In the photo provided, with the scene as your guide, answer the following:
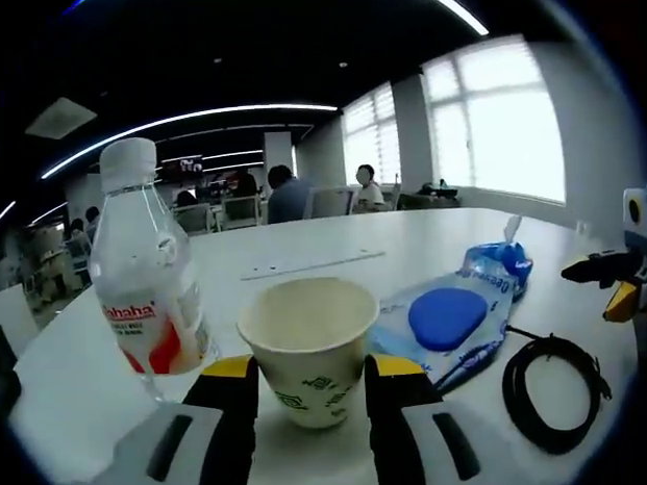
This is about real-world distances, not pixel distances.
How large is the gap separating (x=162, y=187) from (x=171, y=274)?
3514 millimetres

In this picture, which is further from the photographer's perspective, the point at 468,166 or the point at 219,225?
the point at 219,225

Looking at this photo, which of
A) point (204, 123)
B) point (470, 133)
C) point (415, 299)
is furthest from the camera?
point (204, 123)

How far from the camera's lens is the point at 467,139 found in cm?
192.3

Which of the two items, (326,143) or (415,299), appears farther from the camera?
(326,143)

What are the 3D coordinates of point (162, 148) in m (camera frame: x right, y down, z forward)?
(-4.197, -2.566, 4.265)

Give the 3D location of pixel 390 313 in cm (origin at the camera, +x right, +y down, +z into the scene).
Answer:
(6.8, 7.2, 20.9)

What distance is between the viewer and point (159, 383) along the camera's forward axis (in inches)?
2.92

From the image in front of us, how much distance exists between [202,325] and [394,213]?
1109mm

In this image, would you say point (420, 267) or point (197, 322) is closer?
point (197, 322)

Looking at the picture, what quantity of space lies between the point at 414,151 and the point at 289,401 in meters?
3.294

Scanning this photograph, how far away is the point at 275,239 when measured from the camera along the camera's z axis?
66.5cm

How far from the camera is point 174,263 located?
0.085m

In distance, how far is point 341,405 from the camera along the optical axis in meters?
0.096

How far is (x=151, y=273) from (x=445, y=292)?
27.4 centimetres

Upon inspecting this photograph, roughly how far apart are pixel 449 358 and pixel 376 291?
16.0 centimetres

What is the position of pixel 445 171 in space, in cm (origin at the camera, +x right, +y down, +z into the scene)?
(152.1, -90.9, 235.8)

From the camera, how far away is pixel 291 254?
1.636 feet

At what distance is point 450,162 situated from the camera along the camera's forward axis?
2247 mm

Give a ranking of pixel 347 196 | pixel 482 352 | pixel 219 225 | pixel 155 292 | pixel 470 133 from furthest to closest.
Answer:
pixel 219 225
pixel 470 133
pixel 347 196
pixel 482 352
pixel 155 292

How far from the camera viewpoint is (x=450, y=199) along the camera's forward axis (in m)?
2.011

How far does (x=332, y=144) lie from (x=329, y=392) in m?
5.612

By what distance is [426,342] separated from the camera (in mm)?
165
